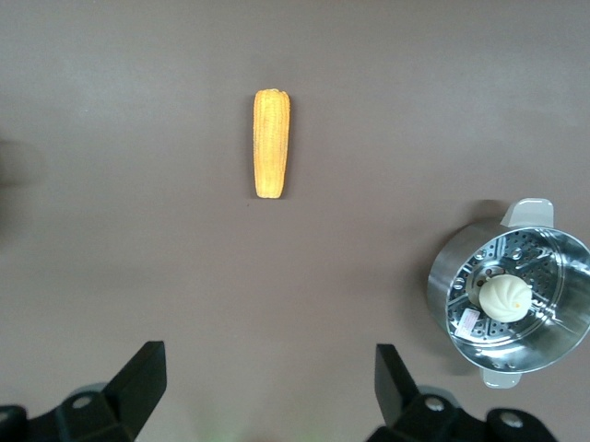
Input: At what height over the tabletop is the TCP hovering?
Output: 0.412 meters
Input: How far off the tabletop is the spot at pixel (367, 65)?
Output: 0.000 meters
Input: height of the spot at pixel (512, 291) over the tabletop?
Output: 0.047 meters
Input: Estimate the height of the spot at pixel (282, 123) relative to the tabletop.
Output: 0.042 meters
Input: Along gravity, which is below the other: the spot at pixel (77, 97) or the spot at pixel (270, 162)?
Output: the spot at pixel (77, 97)
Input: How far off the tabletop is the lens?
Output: 0.558 meters
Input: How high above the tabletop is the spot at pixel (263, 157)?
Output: 0.043 meters
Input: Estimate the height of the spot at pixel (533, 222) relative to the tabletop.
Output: 0.065 meters
